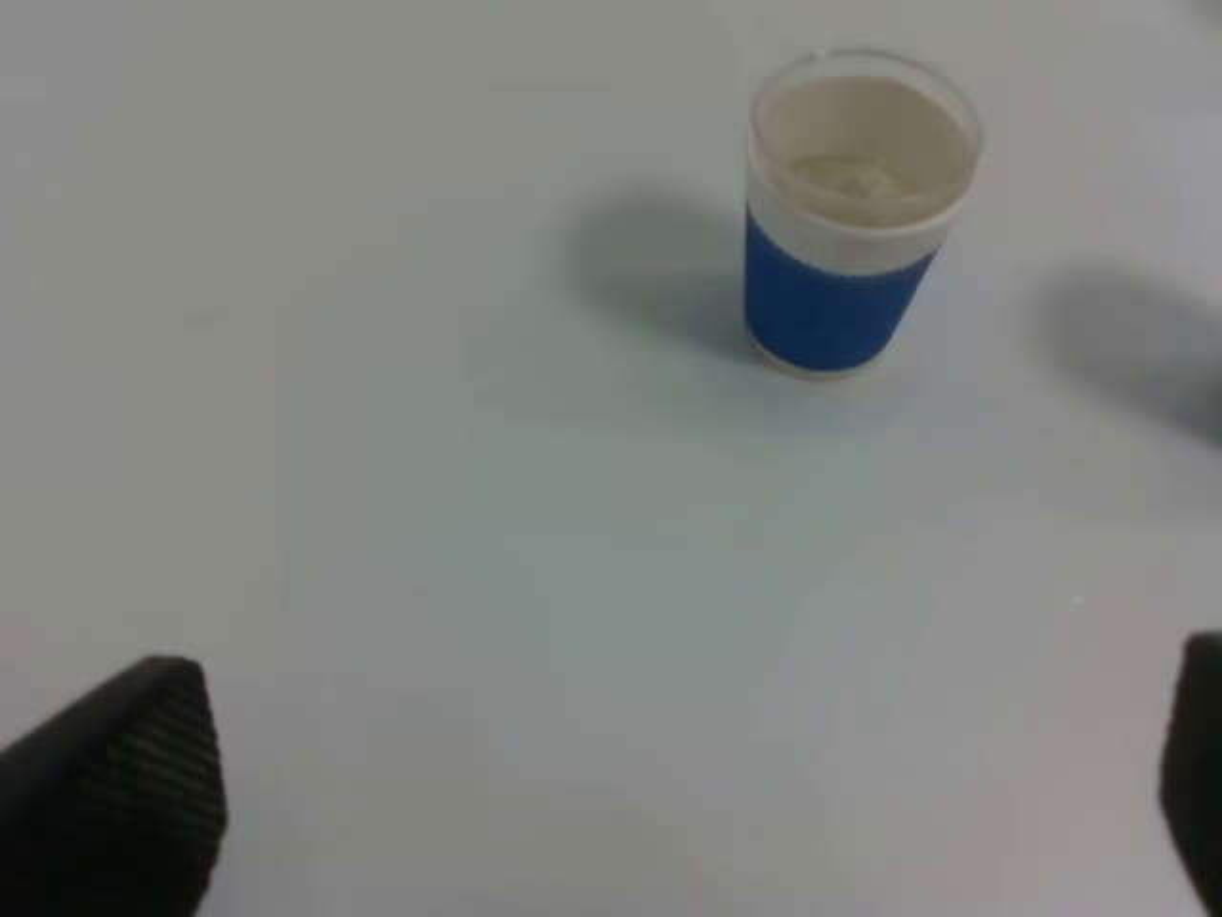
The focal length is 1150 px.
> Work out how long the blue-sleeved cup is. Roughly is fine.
About 4 inches
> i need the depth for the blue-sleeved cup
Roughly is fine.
About 14 inches
